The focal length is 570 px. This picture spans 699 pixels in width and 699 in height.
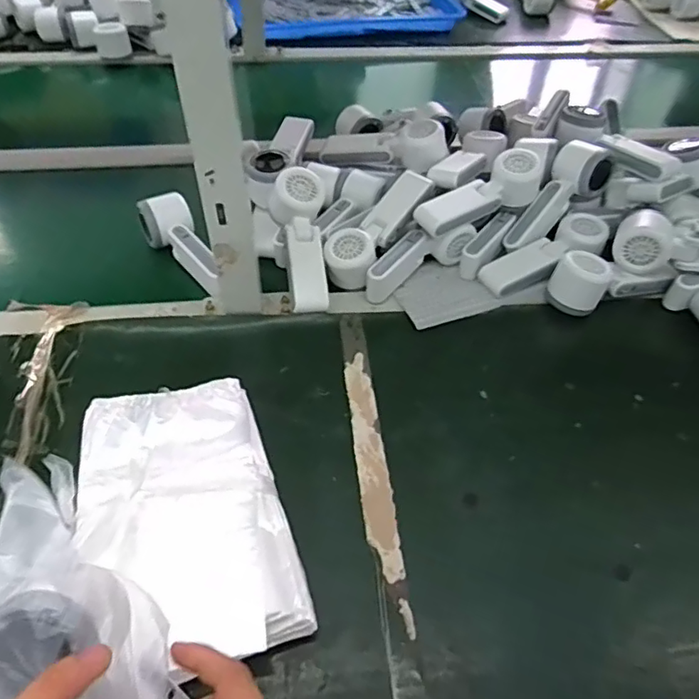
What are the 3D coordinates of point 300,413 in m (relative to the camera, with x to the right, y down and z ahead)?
(-0.048, 0.062, 0.547)

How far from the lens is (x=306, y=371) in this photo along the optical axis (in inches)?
22.67

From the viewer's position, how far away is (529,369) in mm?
594

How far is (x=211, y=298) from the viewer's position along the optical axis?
63.7cm

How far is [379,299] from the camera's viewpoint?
25.54 inches

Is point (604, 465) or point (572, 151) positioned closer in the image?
point (604, 465)

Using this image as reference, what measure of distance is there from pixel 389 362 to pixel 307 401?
0.097 m

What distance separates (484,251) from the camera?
26.09 inches

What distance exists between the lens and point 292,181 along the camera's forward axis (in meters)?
0.635

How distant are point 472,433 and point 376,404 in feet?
0.315

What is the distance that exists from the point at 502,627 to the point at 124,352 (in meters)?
0.422

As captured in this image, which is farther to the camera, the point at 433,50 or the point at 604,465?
the point at 433,50

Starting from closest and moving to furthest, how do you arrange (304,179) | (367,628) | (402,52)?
(367,628) < (304,179) < (402,52)

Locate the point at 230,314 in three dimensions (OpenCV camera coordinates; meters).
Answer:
(-0.129, -0.037, 0.614)

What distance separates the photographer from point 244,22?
41.04 inches

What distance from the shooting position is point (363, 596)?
44.2 centimetres

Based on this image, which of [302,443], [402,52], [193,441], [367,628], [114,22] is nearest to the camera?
[367,628]

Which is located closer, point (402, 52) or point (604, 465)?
point (604, 465)

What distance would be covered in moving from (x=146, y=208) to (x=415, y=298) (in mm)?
339

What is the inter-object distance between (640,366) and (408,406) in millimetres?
252

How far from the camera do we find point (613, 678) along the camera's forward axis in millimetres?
415

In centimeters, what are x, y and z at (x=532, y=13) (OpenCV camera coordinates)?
(40.1, -73.4, 123.6)

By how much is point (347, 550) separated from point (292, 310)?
270mm
